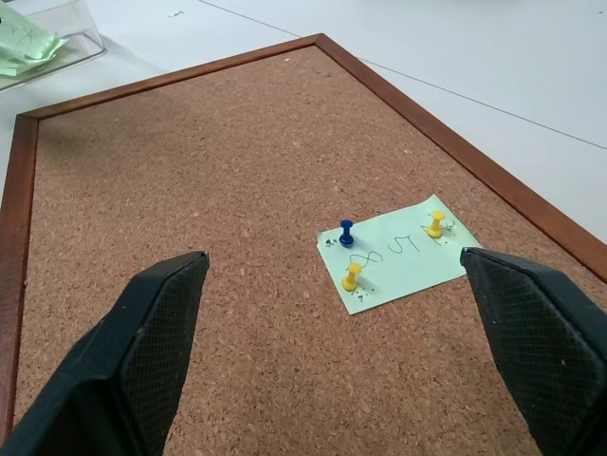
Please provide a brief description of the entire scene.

A cork board with a brown wooden frame lies on a white surface, and a light green paper with handwritten marks is held on it by two yellow pushpins and one blue pushpin. A clear container holding more green paper is partly visible at the upper left. Two dark, textured gripper fingers extend into view from the lower left and lower right.

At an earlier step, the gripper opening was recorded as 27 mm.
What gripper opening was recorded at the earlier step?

The recorded gripper opening was 27 mm.

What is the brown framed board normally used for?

Displaying pinned notes and papers

Work out which of the spot at pixel (579, 411) and the green note near (402, 252) is closer to the camera. Tell me briefly.

The spot at pixel (579, 411), it seems.

What's the 3D distance the spot at pixel (132, 135) to the green note near (402, 252)? Answer in a sentence.

It's about 0.216 metres.

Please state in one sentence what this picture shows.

The picture shows a wood-framed cork board with a pale green note pinned to it, seen between two dark gripper fingers.

